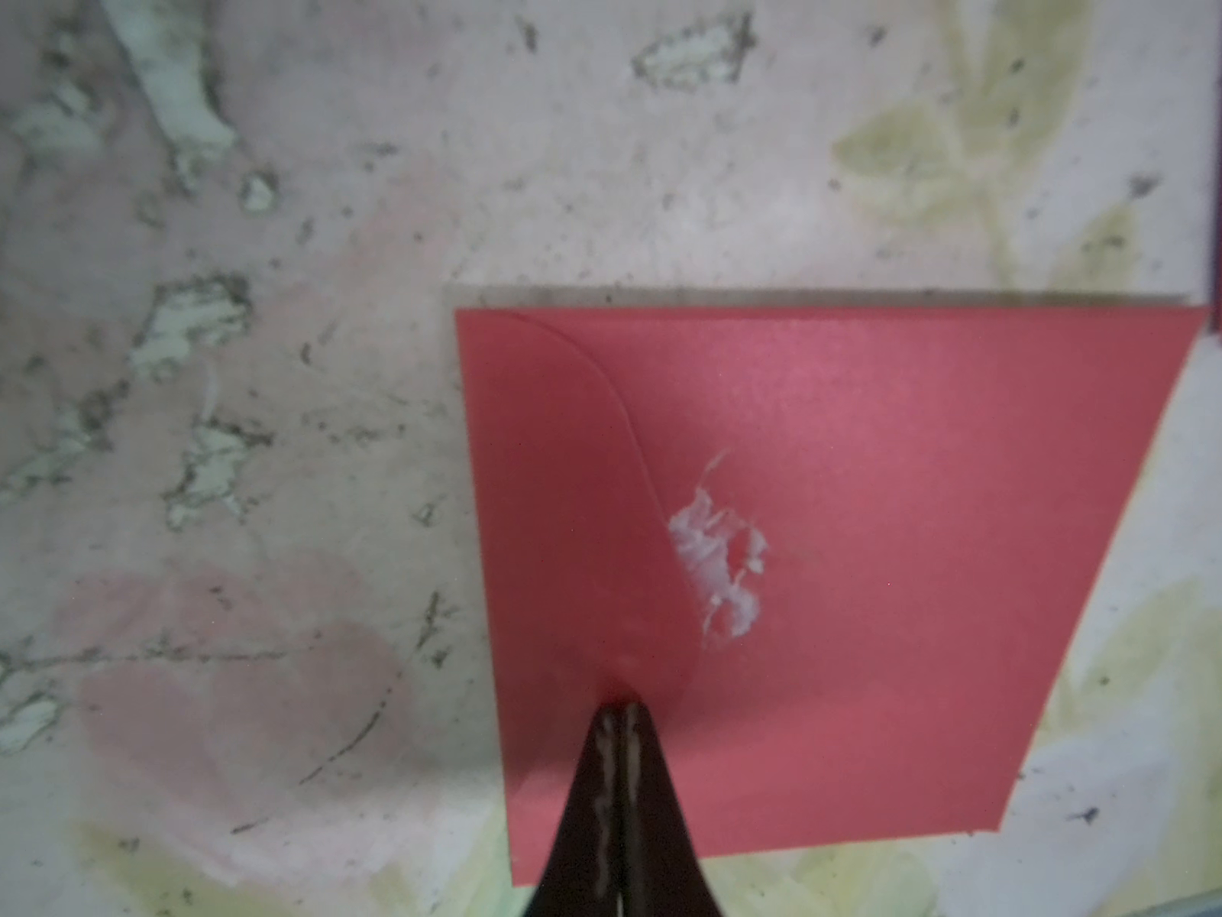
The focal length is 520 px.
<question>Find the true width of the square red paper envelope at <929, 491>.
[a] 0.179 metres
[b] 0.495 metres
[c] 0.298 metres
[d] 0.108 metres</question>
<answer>[d] 0.108 metres</answer>
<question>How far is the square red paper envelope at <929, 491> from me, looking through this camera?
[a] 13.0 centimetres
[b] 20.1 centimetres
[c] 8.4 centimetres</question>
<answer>[c] 8.4 centimetres</answer>
